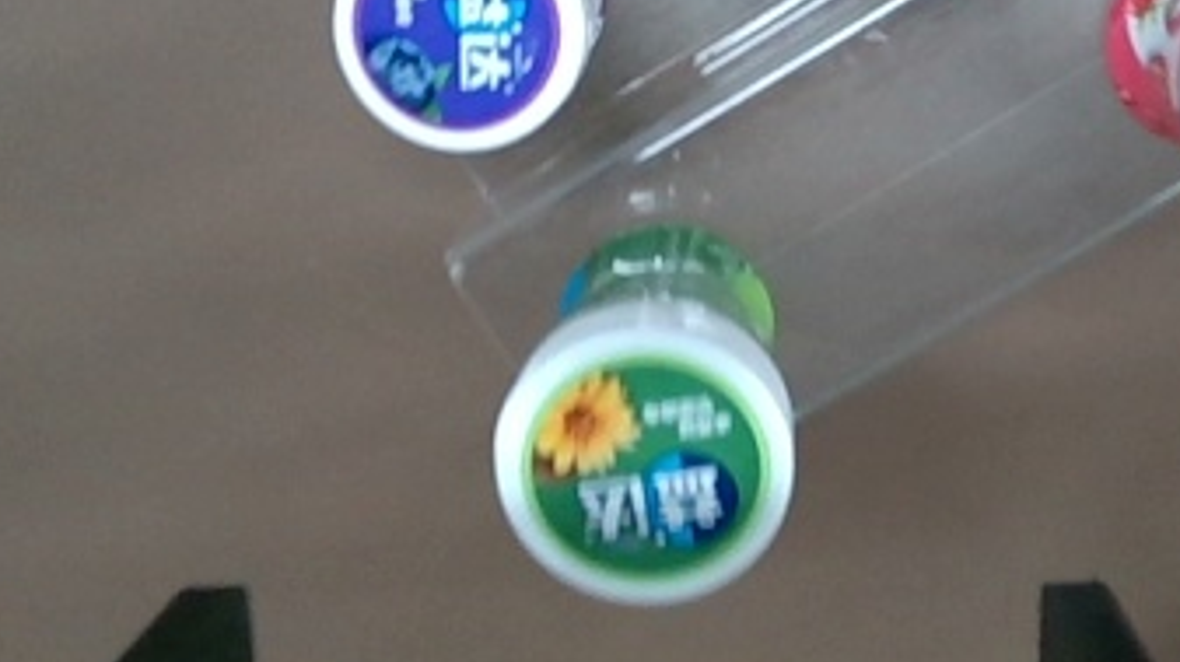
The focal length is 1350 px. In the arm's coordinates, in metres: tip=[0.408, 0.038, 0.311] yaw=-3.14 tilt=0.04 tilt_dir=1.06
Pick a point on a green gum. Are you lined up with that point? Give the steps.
Green gum: at (646, 450)
Spot straight below the gripper: (702, 351)
Gap right in the picture ≈ -0.010 m
Gap up in the picture ≈ -0.017 m
Picture right, in the arm's axes = (cos(yaw), sin(yaw)) = (cos(-3.14), sin(-3.14)) = (-1.000, -0.002)
Picture up, in the arm's axes = (-sin(yaw), cos(yaw)) = (0.002, -1.000)
Move = gap right · picture right + gap up · picture up = -0.010 · (-1.000, -0.002) + (-0.017) · (0.002, -1.000) = (0.010, 0.017) m
Goal = tip + move = (0.408, 0.038) + (0.010, 0.017) = (0.418, 0.055) m
Distance to move = √(0.010² + 0.017²) = 0.01972 m
Lined up (within 0.02 m)? 0.01972 < 0.02, so yes
